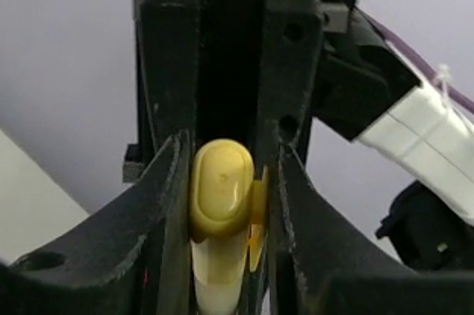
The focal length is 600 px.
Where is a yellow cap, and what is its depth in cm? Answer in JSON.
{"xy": [220, 203], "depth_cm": 10.0}
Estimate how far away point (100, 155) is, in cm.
82.2
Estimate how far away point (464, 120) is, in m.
0.420
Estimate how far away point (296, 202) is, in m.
0.101
